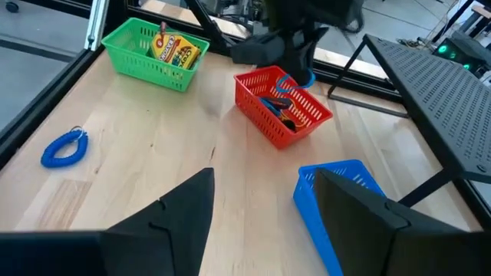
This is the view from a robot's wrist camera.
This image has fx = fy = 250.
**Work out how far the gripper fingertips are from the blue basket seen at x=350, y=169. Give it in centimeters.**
29.9

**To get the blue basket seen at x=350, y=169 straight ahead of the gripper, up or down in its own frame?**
down

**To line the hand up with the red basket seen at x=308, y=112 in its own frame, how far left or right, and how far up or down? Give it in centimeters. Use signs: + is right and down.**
10.6, 6.6

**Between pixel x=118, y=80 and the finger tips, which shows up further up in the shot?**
pixel x=118, y=80

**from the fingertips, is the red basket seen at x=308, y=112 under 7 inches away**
nope

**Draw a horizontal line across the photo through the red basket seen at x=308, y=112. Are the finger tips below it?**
yep

